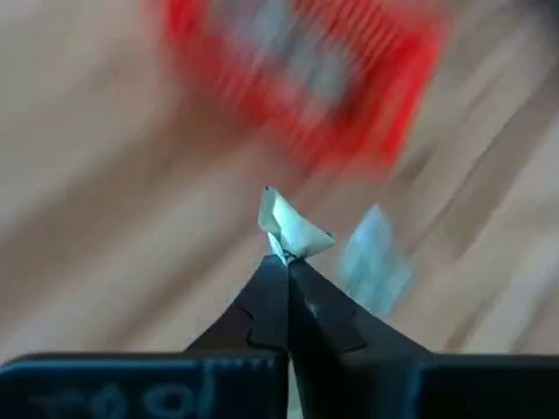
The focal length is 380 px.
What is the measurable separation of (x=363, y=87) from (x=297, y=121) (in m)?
0.097

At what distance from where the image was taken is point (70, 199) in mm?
189

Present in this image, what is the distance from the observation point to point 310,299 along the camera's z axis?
0.080m

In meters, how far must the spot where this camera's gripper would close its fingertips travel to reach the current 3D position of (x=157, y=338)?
0.122

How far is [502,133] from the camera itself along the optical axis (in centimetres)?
36.5

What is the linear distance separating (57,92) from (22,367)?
20.2cm

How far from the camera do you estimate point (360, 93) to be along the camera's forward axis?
28.2cm

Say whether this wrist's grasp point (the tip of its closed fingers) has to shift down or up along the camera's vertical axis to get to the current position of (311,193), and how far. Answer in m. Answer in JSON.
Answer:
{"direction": "up", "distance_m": 0.031}

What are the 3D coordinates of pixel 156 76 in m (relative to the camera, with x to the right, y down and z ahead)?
(-0.073, -0.079, 0.220)

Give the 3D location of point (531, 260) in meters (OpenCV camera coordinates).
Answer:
(0.229, 0.046, 0.357)

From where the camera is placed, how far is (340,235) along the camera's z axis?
0.861 ft

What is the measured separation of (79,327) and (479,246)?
1.004 ft

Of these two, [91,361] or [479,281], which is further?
[479,281]

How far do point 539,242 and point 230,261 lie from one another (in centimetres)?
30.9

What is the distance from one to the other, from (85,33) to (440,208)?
28.0 centimetres

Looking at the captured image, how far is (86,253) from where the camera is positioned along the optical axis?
0.619 feet

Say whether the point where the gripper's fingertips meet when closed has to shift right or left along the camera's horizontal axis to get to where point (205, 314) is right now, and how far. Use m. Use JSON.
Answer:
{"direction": "left", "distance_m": 0.045}

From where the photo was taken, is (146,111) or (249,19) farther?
(249,19)

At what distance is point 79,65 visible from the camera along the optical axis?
0.201 m

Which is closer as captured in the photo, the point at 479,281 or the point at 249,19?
the point at 249,19

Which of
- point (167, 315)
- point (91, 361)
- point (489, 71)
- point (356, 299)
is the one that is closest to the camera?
point (91, 361)

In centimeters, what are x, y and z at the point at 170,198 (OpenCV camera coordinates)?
(-6.3, -0.6, 21.3)

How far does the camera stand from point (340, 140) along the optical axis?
0.699 feet

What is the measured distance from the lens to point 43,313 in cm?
17.6

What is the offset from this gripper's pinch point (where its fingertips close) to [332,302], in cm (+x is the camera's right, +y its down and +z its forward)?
(0.8, -0.1, -3.2)

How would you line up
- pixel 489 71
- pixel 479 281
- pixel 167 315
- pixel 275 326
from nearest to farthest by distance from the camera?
1. pixel 275 326
2. pixel 167 315
3. pixel 479 281
4. pixel 489 71

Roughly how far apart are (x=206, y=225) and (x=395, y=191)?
0.151 meters
